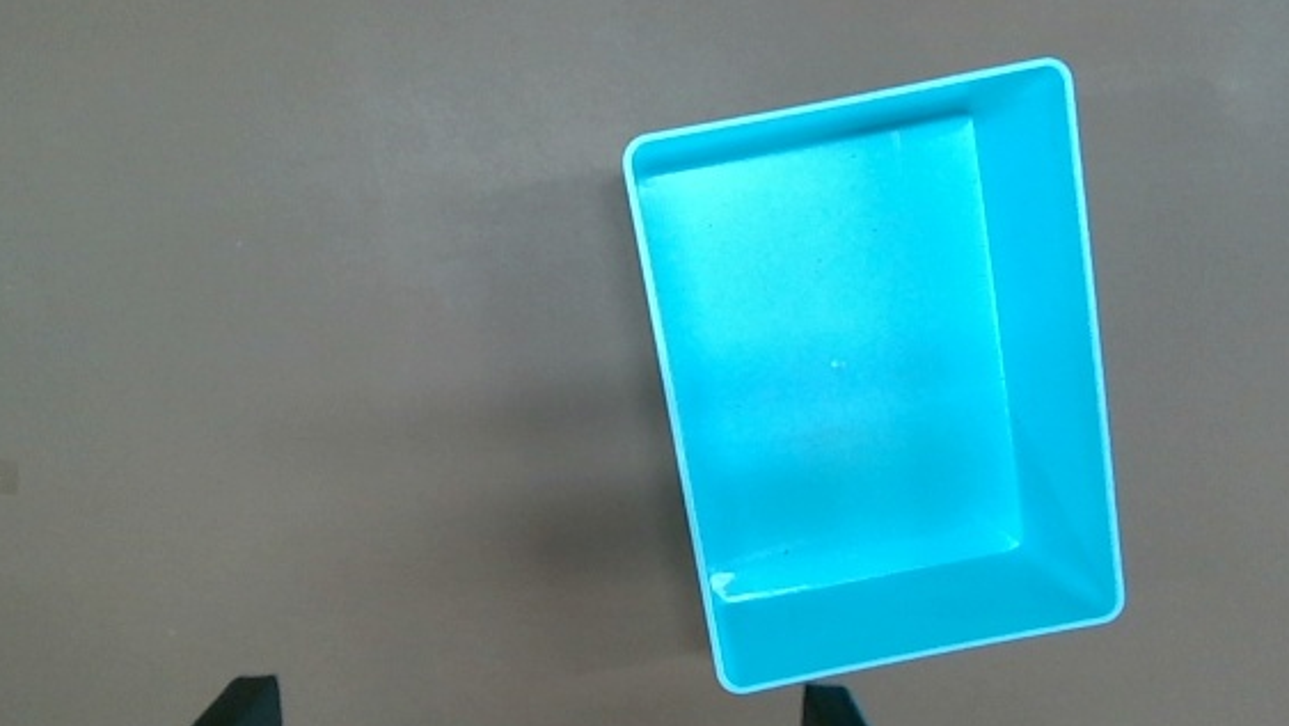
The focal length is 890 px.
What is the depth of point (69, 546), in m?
0.595
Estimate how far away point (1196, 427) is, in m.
0.597
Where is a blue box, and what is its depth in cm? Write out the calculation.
Pixel: (868, 264)
Edges: (671, 416), (1097, 338)
Apparent size = √((1097 - 671)² + (416 - 338)²) = 433 px
Physical size ≈ 25.4 cm
Distance = focal length × physical size / apparent size = 890 × 25.4 / 433 = 52.2 cm
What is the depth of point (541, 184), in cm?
56.6
